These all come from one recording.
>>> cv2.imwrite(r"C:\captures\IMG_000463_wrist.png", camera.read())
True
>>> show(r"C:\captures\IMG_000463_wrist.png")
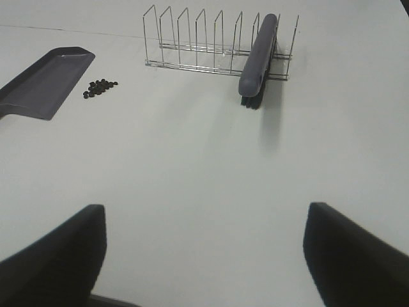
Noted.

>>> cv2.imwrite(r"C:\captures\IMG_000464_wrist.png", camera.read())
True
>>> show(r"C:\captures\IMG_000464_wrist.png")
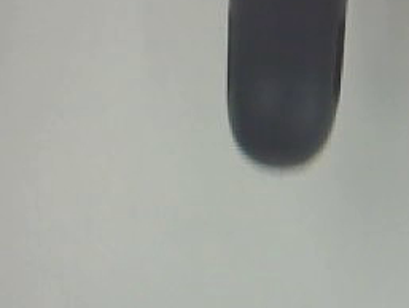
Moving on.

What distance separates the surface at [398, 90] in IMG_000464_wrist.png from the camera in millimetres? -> 312
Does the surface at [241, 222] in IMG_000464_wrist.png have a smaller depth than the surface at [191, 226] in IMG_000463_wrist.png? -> yep
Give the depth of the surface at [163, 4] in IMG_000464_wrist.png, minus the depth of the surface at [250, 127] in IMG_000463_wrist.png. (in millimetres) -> -216
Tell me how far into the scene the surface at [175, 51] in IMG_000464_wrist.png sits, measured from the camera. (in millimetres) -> 322
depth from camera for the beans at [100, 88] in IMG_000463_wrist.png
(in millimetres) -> 615
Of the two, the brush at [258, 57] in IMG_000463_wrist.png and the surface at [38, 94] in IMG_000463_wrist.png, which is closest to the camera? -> brush at [258, 57] in IMG_000463_wrist.png
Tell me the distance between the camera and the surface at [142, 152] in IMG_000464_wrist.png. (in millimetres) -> 326
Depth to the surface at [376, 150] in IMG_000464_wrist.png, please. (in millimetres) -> 314
